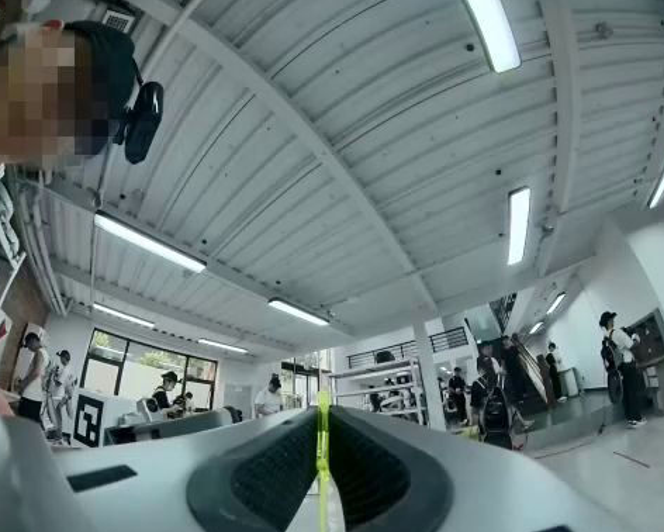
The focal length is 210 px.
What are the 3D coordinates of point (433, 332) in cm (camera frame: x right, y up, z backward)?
(459.9, -287.0, -867.9)

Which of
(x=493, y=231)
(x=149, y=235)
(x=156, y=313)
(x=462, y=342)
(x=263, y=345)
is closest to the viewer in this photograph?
(x=149, y=235)

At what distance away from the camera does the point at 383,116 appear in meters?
1.500

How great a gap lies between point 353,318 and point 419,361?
5.212 feet

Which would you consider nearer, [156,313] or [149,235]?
[149,235]

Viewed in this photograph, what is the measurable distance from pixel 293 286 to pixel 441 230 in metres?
2.198

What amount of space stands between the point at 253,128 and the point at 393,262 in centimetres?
224.7

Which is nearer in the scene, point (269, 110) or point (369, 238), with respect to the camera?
point (269, 110)

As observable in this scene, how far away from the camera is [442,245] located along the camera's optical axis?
8.758 feet

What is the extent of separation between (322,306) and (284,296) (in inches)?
29.17

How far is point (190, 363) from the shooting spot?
4.831m

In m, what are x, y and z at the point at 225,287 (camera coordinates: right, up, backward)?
(-1.651, -0.305, -3.077)

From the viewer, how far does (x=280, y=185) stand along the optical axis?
1.921m

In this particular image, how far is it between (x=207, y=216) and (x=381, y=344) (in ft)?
25.463

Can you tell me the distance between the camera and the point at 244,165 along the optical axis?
173.6 centimetres

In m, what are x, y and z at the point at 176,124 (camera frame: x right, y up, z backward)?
(-1.210, 1.186, -1.354)

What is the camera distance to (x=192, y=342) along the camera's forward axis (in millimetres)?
4948

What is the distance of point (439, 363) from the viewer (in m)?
7.976

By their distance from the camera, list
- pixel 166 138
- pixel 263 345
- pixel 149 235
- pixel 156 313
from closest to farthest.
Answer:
pixel 166 138 → pixel 149 235 → pixel 156 313 → pixel 263 345

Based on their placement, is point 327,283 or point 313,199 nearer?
point 313,199

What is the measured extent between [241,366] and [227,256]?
14.842ft

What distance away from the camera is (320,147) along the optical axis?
1.476m

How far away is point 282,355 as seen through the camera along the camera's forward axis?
17.645 feet
